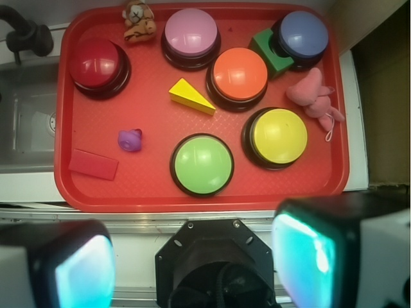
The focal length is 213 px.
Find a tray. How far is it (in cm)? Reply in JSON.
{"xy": [65, 186], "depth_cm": 27.8}
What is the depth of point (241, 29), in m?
0.310
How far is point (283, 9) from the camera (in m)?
0.303
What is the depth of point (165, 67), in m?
0.303
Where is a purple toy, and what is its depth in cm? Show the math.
Position in the image: (130, 140)
Opposite edges: (118, 140), (141, 140)
Size in the image = 141 - 118 = 23 px
Real size ≈ 2.9 cm
Distance = focal length * real size / size in the image = 213 * 2.9 / 23 = 26.9 cm
